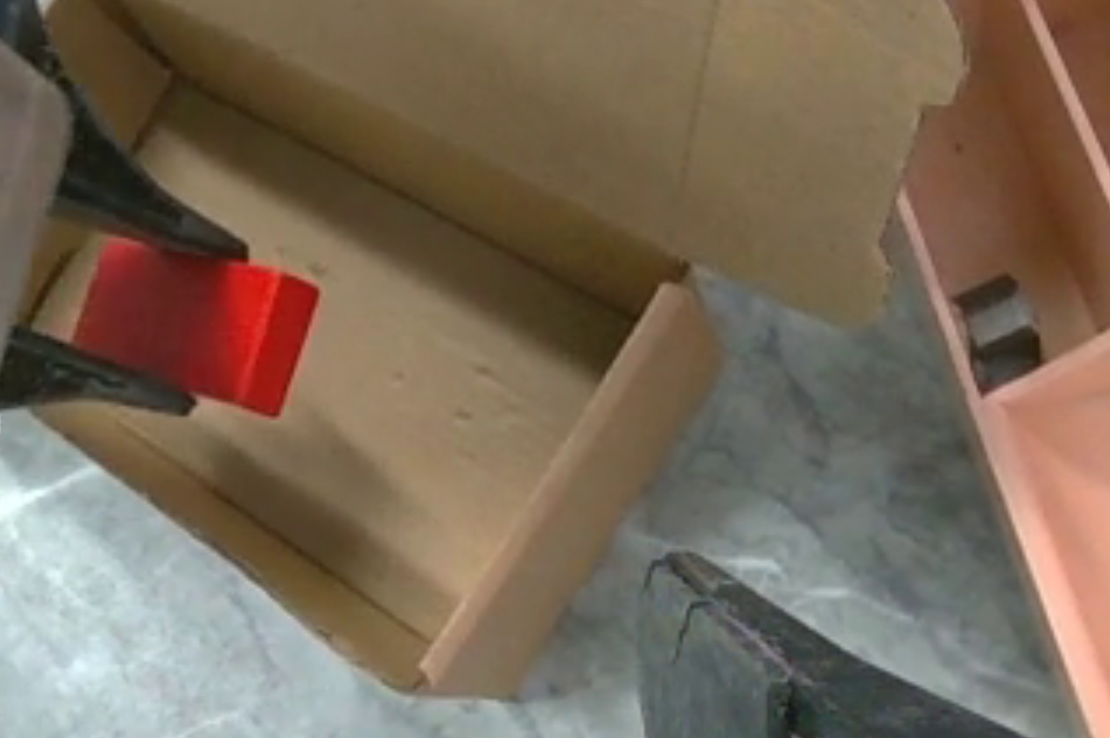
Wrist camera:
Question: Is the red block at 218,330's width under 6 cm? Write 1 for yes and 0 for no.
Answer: 1

